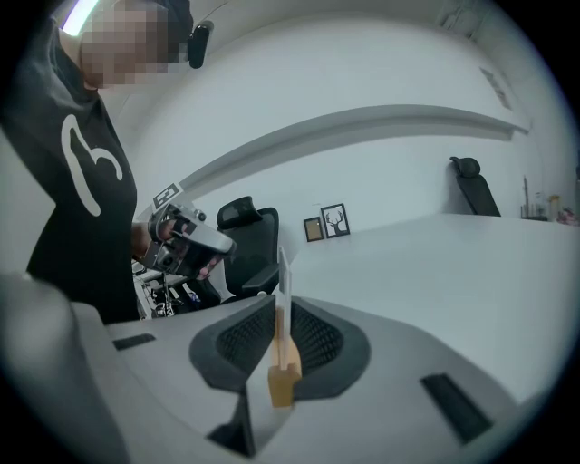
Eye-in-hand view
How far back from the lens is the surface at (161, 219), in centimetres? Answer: It's about 18.3 cm away.
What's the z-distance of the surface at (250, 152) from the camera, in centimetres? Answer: About 86.1 cm from the camera.
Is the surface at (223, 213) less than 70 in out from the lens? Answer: yes
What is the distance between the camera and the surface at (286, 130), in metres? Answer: Approximately 0.713 m.
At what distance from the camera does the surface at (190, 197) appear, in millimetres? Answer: Its depth is about 1095 mm.
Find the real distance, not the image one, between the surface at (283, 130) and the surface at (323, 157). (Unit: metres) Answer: About 0.294 m.
